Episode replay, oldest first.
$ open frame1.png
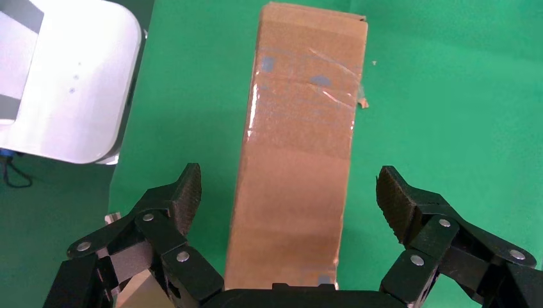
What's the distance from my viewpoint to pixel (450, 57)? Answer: 35.5 cm
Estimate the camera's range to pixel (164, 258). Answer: 8.1 cm
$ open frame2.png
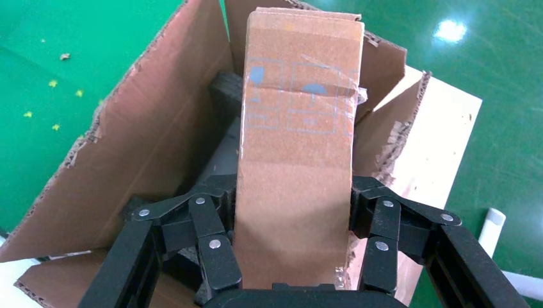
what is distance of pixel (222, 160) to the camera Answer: 54.2 cm
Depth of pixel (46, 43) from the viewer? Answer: 51.7 cm
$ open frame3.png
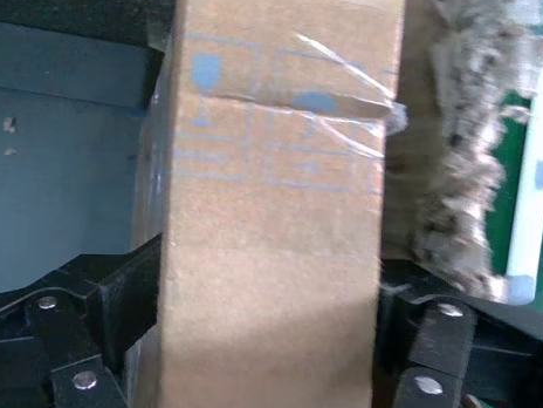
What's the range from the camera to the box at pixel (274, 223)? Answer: 11.7 cm
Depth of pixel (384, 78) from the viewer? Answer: 12.3 cm
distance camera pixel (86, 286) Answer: 10.9 cm
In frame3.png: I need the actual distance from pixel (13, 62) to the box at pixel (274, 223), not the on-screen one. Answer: 24.3 cm
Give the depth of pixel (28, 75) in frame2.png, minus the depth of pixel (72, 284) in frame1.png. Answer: 43.3 cm
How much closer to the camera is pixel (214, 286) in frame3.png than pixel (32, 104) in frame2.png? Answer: 38.3 cm
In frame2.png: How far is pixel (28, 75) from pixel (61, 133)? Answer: 13.2 cm
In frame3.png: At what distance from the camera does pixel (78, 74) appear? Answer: 29.5 cm
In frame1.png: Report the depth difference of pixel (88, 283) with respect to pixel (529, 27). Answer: -28.7 cm
